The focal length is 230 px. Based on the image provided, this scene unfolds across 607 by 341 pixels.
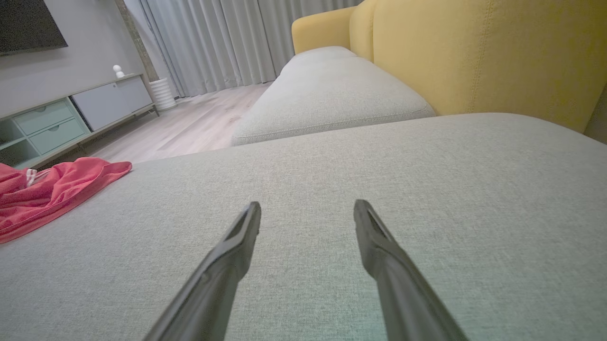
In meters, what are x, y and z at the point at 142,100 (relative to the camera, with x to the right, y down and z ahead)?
(-1.819, -1.009, 2.573)

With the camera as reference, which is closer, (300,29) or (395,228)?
(395,228)

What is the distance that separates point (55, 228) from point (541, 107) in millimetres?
884

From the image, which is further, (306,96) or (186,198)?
(306,96)

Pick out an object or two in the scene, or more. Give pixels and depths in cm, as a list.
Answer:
- low cabinet (71, 113): 182.2 cm

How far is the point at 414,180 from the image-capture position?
0.813 feet

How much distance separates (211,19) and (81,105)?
2155mm

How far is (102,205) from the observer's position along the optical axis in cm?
32.5

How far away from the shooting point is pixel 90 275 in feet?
0.71

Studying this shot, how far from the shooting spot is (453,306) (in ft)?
0.48

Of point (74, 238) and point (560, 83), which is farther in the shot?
point (560, 83)

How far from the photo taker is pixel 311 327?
15.1cm

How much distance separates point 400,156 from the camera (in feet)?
0.97

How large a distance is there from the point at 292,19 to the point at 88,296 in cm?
376.9

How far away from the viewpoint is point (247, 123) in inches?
25.85

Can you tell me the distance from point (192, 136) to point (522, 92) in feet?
6.39

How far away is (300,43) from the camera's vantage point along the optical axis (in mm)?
2500

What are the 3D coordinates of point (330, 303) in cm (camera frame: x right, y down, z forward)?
(1.8, 7.8, 16.1)
